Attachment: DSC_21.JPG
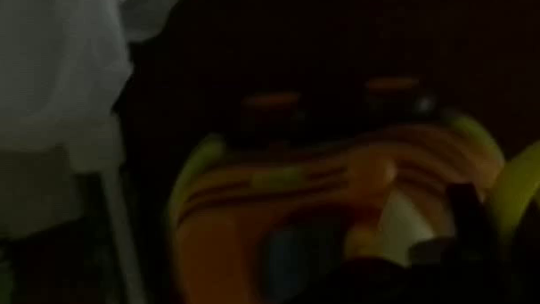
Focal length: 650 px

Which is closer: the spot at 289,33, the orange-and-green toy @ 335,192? orange-and-green toy @ 335,192
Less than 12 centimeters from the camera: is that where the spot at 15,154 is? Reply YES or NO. NO
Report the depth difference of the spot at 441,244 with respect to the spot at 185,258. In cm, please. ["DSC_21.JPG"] -4.9
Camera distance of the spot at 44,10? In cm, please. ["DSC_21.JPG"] 21.2
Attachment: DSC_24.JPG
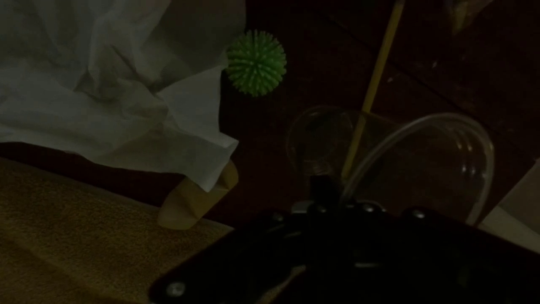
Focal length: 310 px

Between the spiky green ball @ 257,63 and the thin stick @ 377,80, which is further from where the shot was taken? thin stick
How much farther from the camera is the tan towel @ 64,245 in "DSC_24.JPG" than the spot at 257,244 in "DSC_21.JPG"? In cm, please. 4.0
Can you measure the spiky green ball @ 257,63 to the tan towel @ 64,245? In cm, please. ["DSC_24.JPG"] 19.5
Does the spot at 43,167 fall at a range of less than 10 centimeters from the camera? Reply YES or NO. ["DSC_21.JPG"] NO
